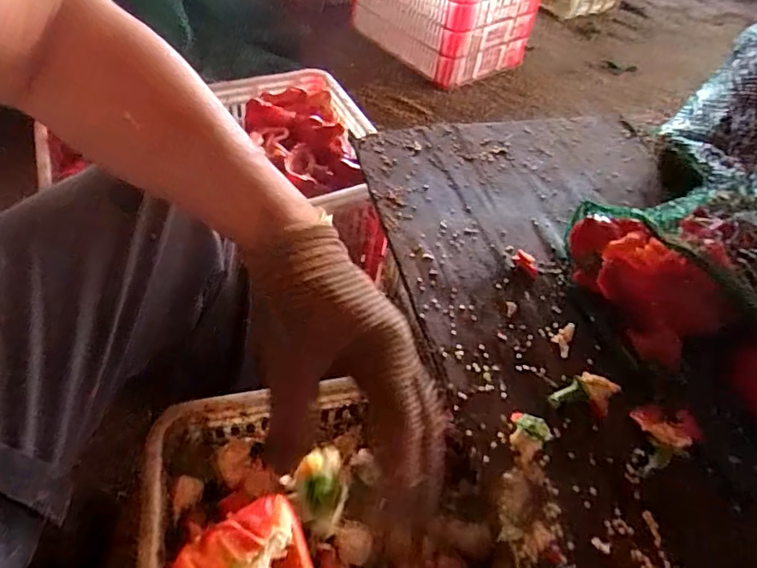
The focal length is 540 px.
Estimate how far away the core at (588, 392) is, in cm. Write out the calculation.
Edge pixels: (548, 396), (608, 408)
Actual size ~ 5.5 cm
Size in pixels = sqrt((608 - 548)**2 + (408 - 396)**2) = 61 px
Distance = focal length * actual size / size in pixels = 540 * 5.5 / 61 = 48.7 cm
